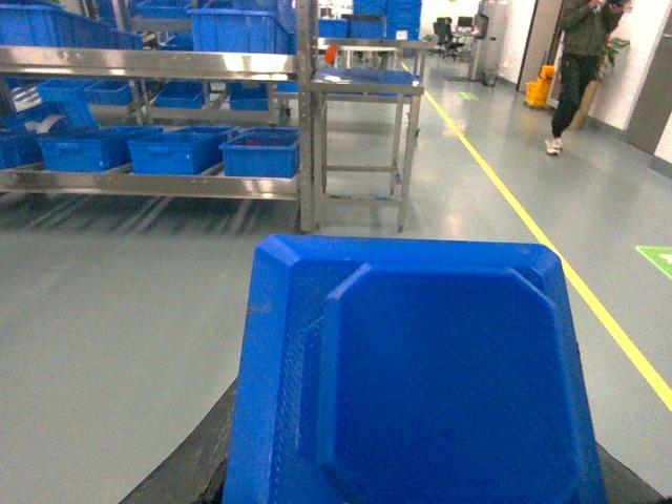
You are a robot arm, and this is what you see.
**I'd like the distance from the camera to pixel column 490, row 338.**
6.3 cm.

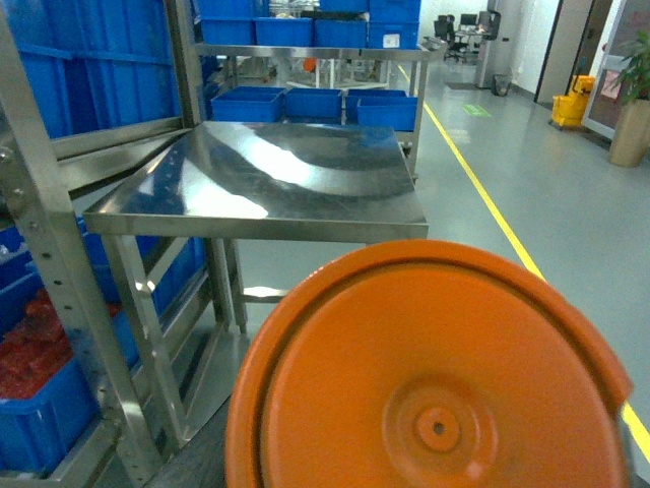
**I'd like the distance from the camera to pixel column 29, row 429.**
67.7 cm.

